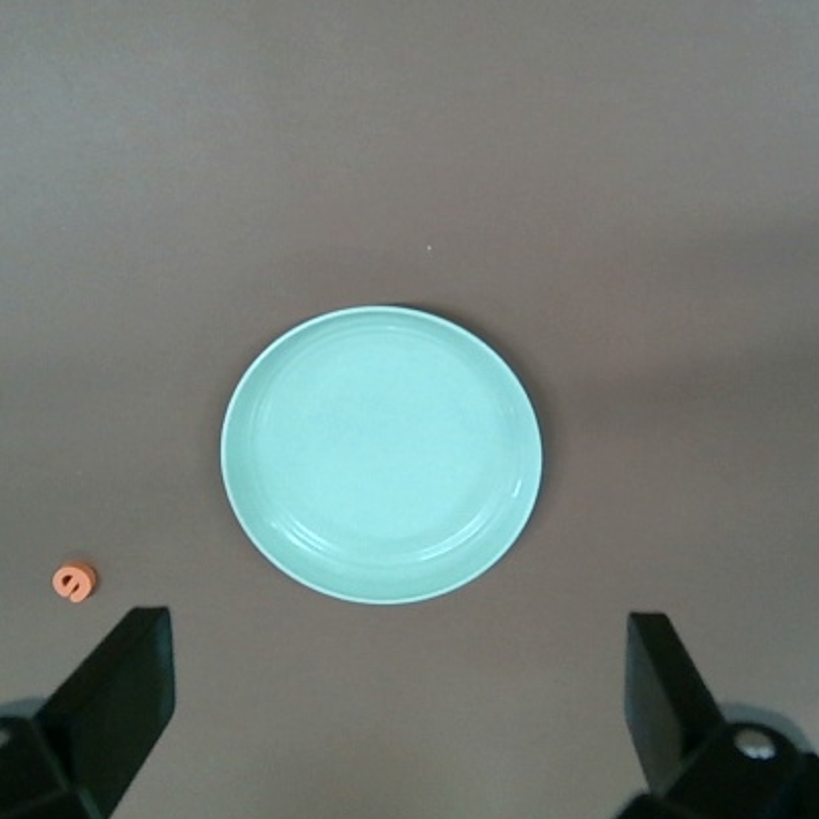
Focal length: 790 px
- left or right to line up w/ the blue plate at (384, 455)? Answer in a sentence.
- With the gripper as reference, the blue plate sits to the left.
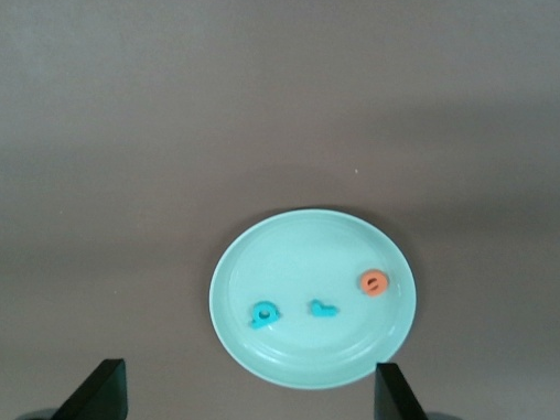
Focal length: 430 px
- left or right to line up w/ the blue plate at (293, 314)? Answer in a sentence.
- With the gripper as reference, the blue plate sits to the right.
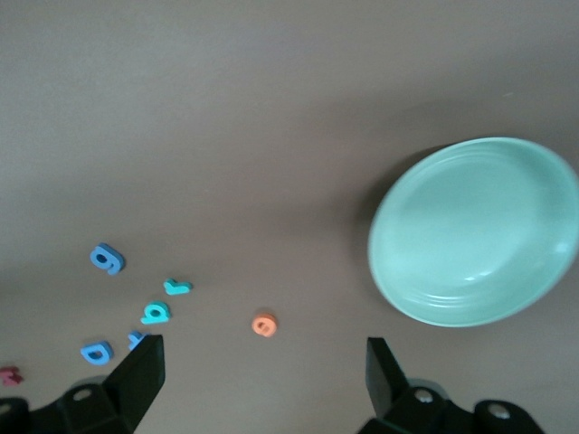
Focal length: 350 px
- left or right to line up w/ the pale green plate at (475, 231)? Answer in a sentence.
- With the gripper as reference, the pale green plate sits to the right.
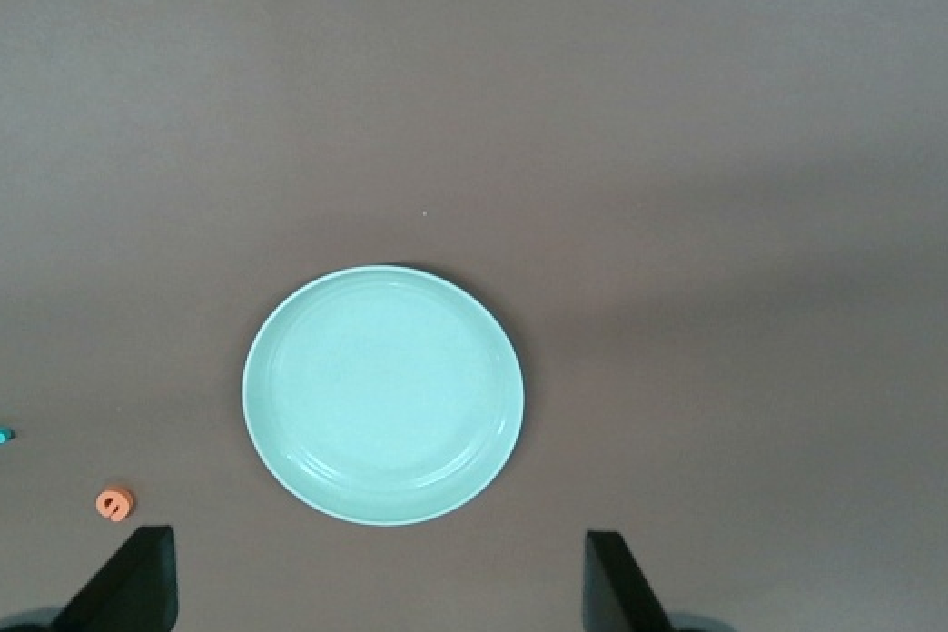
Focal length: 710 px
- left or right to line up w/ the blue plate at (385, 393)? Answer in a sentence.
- With the gripper as reference, the blue plate sits to the left.
